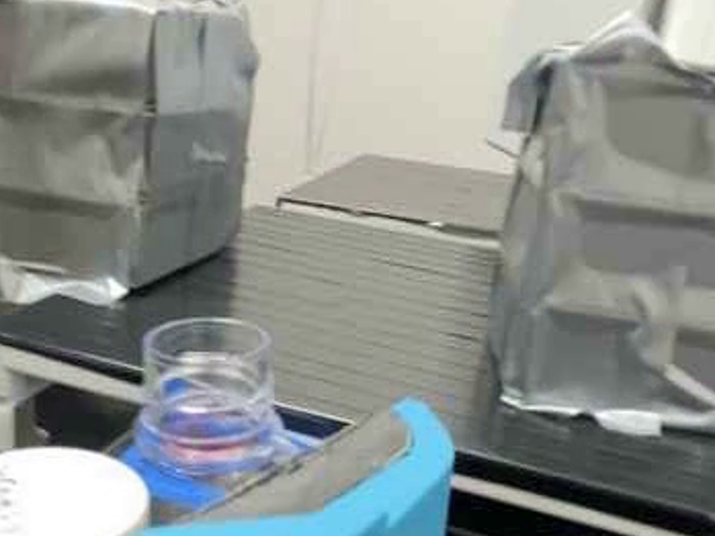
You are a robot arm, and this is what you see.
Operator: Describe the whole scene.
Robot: Two bulky items wrapped in silvery-grey material stand on a black surface, with a neat stack of flat grey panels between them. In the foreground are a clear plastic container, a round white object and a bright blue curved part, with a pale wall behind everything.
Operator: What distance separates the surface at x=35, y=367 from the camera?
Robot: About 30.4 cm
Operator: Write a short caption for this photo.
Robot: Silver-wrapped bundles beside stacked grey panels
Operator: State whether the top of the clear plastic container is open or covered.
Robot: Open at the top
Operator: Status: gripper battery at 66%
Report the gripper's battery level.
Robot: 66%
Operator: how much deeper in the frame is the surface at x=453, y=160 than the surface at x=500, y=485
Robot: About 87.5 cm
Operator: What's the camera's distance to the surface at x=318, y=189?
Robot: About 61.3 cm
Operator: I want to know how far the point at x=207, y=381 is from the camera.
Robot: About 22.7 cm
